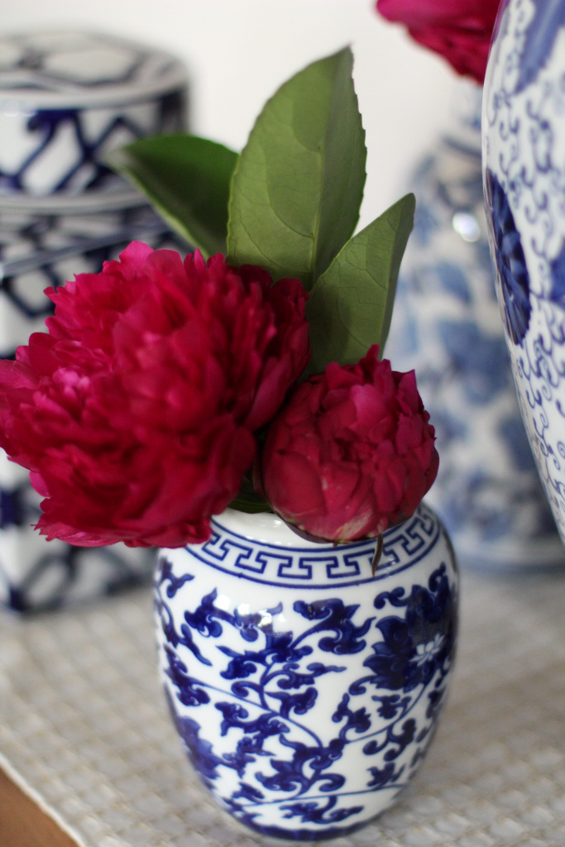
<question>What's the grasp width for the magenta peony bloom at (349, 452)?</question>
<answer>6.4 cm</answer>
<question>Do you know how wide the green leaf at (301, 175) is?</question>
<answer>4.4 cm</answer>
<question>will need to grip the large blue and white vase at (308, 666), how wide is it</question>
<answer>10.5 cm</answer>
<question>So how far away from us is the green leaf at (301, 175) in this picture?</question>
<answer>48.2 cm</answer>
